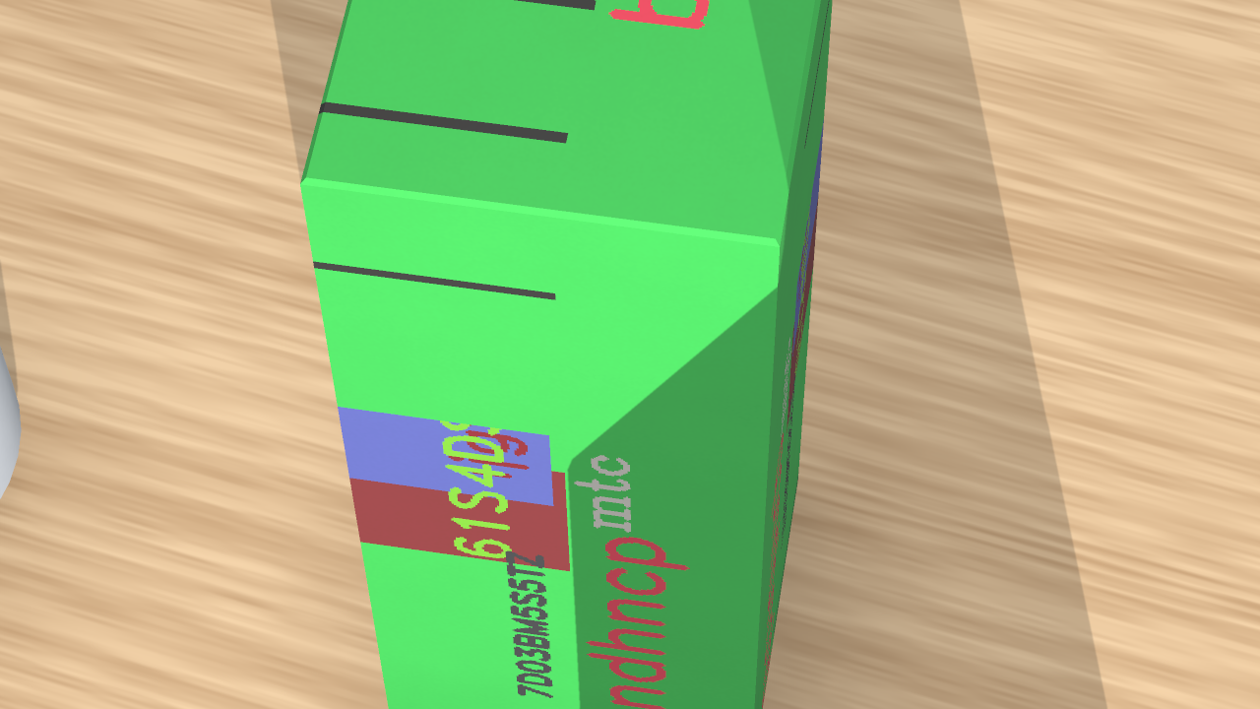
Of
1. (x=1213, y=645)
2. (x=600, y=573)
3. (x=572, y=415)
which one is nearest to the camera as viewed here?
(x=572, y=415)

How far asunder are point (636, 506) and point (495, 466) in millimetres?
25

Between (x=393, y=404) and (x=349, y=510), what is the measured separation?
0.473 feet

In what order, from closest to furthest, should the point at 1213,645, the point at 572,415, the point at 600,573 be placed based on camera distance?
the point at 572,415
the point at 600,573
the point at 1213,645

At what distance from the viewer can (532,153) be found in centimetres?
47.7

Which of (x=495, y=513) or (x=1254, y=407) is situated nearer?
(x=495, y=513)

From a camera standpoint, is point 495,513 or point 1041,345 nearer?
point 495,513

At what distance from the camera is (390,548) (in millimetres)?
570

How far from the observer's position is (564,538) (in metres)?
0.56

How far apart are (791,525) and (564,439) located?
146 mm

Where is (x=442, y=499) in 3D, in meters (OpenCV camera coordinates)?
(-0.032, 0.025, 0.551)

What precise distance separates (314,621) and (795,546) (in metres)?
0.10

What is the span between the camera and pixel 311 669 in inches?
25.52

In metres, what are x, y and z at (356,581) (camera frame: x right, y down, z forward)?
(-0.055, 0.046, 0.658)

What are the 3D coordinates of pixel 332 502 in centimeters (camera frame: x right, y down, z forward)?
(-6.1, 3.0, 66.8)

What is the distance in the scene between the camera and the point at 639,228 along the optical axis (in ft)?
1.54

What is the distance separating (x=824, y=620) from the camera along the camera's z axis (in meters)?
0.65

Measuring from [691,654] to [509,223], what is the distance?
136mm

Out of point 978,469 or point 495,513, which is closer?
point 495,513

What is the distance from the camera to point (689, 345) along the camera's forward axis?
496 millimetres

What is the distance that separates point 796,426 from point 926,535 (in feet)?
0.18

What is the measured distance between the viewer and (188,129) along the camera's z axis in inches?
28.25

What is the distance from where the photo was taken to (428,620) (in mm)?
592
